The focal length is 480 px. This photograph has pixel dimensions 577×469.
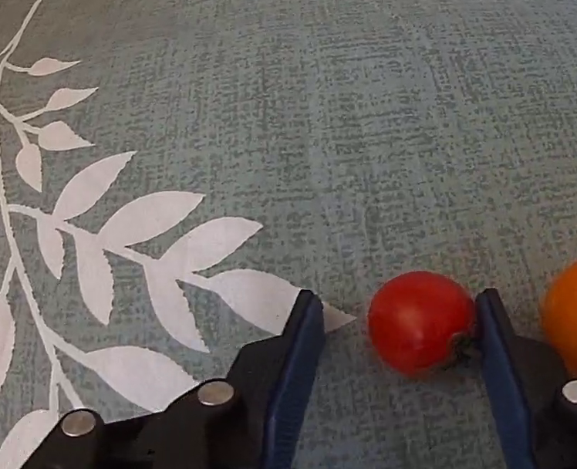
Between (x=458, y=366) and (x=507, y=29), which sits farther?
(x=507, y=29)

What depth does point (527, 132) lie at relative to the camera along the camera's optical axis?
0.502 ft

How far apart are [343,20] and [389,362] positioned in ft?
0.50

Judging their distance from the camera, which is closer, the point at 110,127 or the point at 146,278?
the point at 146,278

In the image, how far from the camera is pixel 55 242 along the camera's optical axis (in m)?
0.16

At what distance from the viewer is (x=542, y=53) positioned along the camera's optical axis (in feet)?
0.56

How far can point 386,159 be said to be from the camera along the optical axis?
0.16 meters

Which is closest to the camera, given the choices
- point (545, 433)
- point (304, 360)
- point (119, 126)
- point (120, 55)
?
point (545, 433)

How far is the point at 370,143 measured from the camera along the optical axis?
160mm

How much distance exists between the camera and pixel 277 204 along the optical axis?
0.15 m

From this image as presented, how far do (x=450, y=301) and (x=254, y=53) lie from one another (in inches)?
5.41

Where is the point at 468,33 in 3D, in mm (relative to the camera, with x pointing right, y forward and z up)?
(76, 184, 88)

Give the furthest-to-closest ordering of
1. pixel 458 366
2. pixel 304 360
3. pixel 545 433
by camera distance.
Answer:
pixel 458 366 > pixel 304 360 > pixel 545 433

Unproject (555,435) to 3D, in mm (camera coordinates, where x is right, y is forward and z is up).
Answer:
(42, 65, -35)

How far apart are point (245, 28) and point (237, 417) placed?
179 mm

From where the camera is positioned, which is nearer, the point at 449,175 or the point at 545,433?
the point at 545,433

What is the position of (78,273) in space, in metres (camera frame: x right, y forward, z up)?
(-0.072, 0.151, -0.014)

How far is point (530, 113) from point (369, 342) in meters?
0.10

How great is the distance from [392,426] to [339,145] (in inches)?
3.71

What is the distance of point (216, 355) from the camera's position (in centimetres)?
13.1

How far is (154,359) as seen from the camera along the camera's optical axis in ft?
0.44

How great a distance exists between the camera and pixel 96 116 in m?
0.19

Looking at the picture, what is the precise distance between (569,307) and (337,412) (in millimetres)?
64
